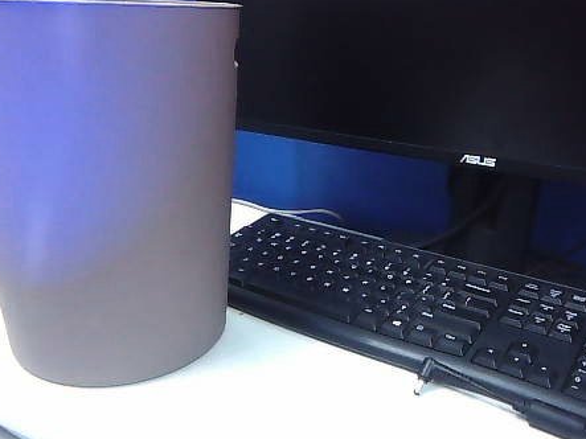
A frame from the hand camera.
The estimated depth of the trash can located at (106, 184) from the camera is 37.3 cm.
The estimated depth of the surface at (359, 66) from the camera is 53.5 cm.
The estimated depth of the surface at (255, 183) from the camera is 82.7 cm.
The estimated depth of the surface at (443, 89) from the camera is 49.7 cm.
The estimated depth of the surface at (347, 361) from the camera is 46.0 cm.
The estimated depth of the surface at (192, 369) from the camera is 45.1 cm.
